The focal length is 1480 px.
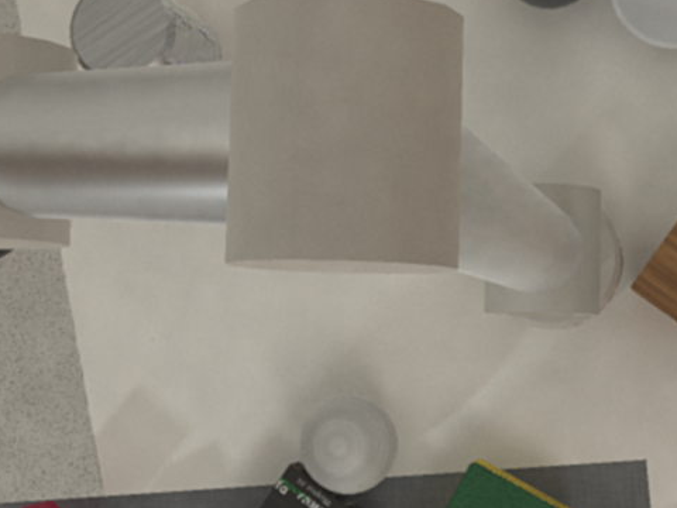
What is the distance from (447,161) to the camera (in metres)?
0.438

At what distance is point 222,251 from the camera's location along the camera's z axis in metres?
1.068

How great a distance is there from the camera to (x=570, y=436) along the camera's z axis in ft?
3.298

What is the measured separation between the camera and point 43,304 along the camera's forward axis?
6.572 ft

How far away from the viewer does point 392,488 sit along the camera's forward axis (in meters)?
1.029

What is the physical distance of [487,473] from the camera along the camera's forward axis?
977 mm

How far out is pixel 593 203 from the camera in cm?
90.0

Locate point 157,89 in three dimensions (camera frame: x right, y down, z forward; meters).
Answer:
(-0.059, -0.054, 0.485)

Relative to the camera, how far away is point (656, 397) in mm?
995

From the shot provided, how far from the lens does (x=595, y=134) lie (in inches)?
39.98

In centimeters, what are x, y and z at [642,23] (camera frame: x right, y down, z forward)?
(20.9, -15.8, 100.5)
